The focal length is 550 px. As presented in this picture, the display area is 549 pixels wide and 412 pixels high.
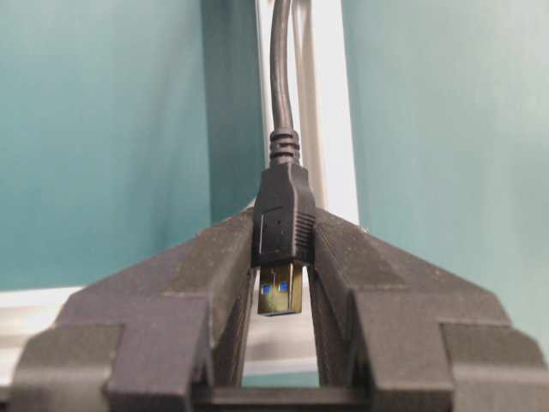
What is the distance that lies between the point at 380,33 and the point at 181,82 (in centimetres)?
8.3

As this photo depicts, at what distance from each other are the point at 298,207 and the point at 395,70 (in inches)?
4.24

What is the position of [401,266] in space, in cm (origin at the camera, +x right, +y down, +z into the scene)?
(2.4, 1.1, 9.4)

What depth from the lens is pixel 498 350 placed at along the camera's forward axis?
70 millimetres

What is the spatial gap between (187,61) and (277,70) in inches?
2.60

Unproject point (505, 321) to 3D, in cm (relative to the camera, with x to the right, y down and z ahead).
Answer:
(3.3, 1.6, 7.5)

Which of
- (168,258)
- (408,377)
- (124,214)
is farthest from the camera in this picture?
(124,214)

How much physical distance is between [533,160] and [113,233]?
16.9 centimetres

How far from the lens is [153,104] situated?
0.213 meters

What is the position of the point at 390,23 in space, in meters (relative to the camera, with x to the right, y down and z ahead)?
(0.052, -0.073, 0.223)

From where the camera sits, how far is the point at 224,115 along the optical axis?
0.214 metres

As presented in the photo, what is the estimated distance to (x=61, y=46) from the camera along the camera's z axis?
0.700 feet

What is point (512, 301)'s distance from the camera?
0.697 feet

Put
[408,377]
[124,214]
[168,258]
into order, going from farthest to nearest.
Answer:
[124,214], [168,258], [408,377]

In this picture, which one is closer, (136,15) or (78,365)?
(78,365)

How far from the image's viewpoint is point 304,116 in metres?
0.197

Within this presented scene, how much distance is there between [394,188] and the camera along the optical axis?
8.47 inches

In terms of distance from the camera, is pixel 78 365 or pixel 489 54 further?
pixel 489 54

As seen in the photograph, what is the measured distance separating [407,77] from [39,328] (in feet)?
0.544

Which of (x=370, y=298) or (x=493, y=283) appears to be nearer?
(x=370, y=298)

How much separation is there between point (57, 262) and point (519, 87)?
0.196m

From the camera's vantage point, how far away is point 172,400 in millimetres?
65

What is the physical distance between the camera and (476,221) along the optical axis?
0.215 metres
